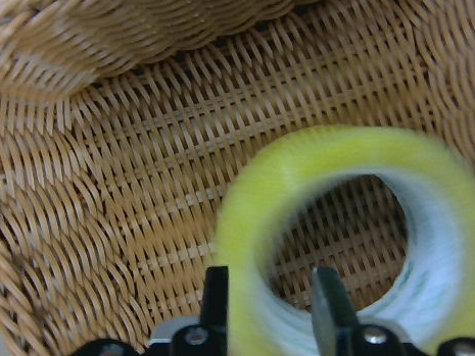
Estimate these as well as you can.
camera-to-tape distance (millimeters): 208
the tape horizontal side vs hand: right
